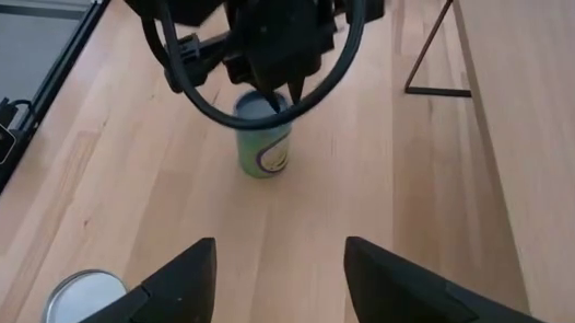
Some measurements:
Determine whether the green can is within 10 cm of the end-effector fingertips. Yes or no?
No
